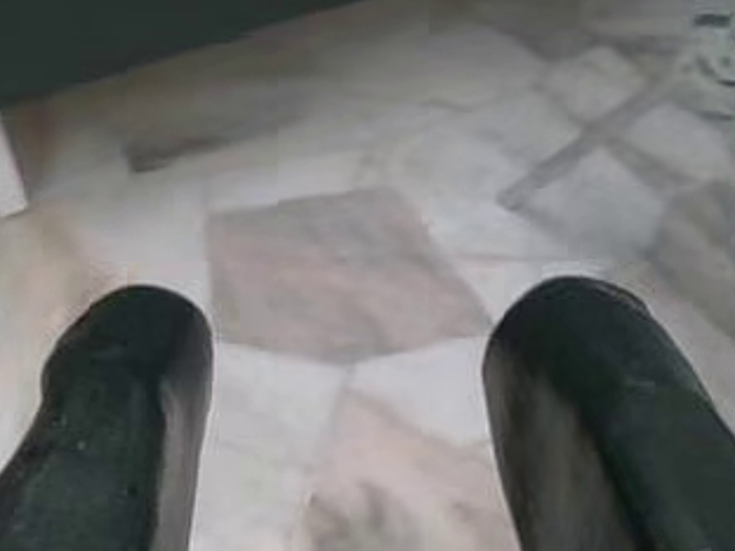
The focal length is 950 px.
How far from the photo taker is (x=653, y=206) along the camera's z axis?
3.509 feet

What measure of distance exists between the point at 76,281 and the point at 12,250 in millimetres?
97

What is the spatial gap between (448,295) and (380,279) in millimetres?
74

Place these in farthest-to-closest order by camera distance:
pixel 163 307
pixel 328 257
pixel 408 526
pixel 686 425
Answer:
pixel 328 257 → pixel 408 526 → pixel 163 307 → pixel 686 425

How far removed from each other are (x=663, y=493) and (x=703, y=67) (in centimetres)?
80.7

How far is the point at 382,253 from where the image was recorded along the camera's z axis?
102.9 centimetres

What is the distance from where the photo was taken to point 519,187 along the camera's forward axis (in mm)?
1083

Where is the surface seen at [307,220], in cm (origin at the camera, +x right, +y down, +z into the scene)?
(-6.8, -6.0, 106.5)

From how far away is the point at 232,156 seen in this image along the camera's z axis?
1.14 m

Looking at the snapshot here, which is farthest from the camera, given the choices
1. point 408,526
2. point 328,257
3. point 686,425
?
point 328,257

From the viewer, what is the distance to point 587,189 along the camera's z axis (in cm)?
108.9

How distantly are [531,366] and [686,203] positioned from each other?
1.04 m

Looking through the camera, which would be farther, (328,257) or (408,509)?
(328,257)

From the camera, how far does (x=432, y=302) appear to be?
98.3cm

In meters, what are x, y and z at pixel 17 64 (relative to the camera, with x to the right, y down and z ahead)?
(-0.327, -0.197, 0.868)

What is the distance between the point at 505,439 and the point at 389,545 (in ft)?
2.42

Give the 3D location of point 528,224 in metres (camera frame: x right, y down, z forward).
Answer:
(0.174, -0.053, 1.054)

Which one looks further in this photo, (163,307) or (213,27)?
(213,27)

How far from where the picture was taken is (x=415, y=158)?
113.0cm

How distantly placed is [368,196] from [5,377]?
44.3cm

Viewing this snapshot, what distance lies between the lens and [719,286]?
0.99 metres

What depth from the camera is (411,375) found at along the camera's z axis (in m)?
0.93
